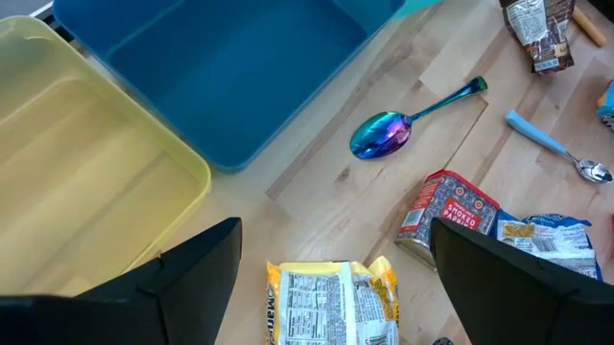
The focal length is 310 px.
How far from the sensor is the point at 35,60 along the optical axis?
0.256 m

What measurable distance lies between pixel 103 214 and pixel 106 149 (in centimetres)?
5.6

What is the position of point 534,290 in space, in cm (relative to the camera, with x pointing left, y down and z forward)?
(-4.7, 2.4, 6.4)

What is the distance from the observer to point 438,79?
1.214ft

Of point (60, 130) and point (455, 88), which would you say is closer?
point (60, 130)

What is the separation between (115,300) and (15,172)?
292 mm

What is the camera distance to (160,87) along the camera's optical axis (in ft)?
0.966

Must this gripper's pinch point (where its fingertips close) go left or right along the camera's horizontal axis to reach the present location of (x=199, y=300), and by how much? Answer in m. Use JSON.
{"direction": "left", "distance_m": 0.037}

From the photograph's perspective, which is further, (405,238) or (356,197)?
(356,197)

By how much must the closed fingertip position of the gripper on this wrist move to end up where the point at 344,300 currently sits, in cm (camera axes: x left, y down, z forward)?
(-1.9, 8.2, 14.2)

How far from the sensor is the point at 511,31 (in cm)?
41.5

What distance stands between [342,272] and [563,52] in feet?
1.250

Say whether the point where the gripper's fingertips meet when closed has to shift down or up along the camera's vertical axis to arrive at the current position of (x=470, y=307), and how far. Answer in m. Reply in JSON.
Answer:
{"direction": "down", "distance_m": 0.017}

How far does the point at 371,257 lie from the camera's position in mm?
302

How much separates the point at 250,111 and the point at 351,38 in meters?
0.149

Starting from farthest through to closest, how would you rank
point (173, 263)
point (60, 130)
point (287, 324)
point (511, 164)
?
point (511, 164) → point (60, 130) → point (287, 324) → point (173, 263)

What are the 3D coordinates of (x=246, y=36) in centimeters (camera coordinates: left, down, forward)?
(6.7, -14.7, 32.7)

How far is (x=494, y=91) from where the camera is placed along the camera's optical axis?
385 millimetres

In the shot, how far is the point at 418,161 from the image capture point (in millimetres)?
338

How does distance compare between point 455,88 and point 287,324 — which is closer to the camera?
point 287,324

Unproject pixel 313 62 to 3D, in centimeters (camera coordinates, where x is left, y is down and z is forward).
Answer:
(-0.4, -12.3, 33.7)

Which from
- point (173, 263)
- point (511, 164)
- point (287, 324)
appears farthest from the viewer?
point (511, 164)

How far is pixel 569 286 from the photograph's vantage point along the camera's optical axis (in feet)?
0.201

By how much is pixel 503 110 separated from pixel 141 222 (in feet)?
1.373

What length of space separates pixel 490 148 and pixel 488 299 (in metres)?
0.338

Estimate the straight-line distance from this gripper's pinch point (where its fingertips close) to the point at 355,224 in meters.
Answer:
0.201

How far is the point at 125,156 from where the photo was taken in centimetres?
27.3
